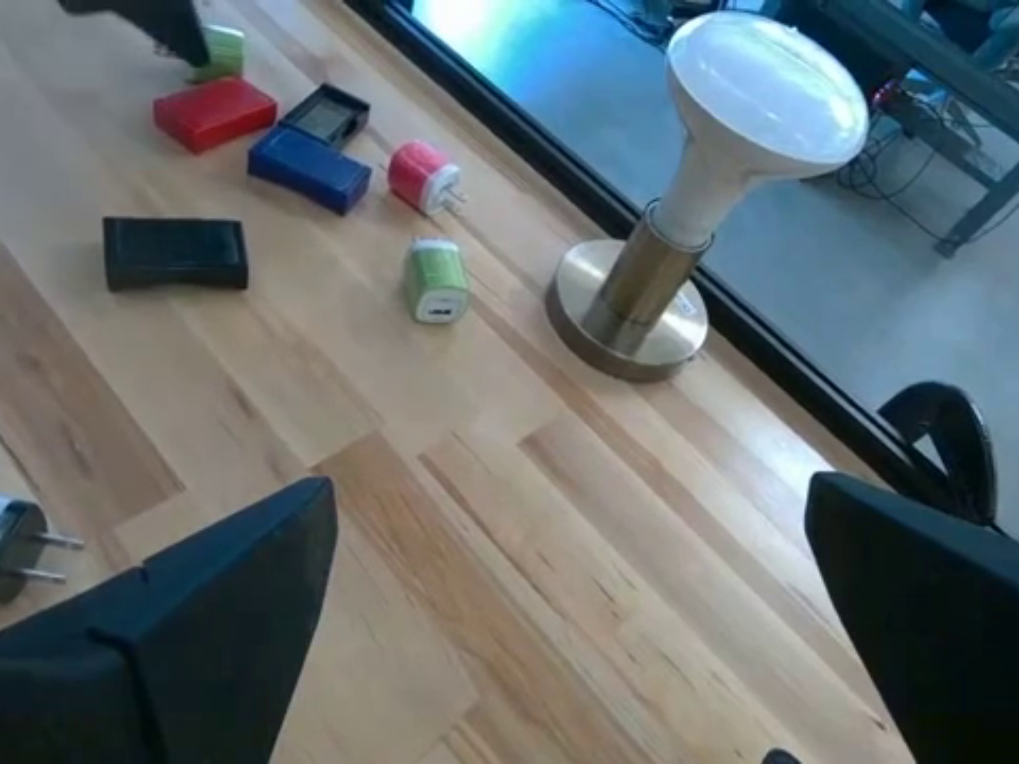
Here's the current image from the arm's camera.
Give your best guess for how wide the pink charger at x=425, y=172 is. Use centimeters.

approx. 4.4 centimeters

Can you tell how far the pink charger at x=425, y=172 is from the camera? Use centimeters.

approx. 40.9 centimeters

